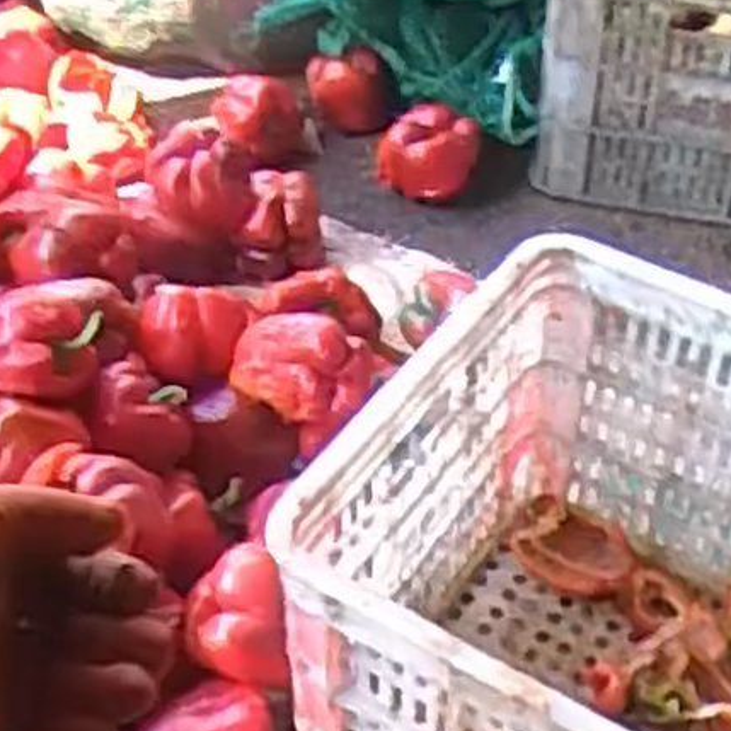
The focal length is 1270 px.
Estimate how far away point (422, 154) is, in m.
1.379
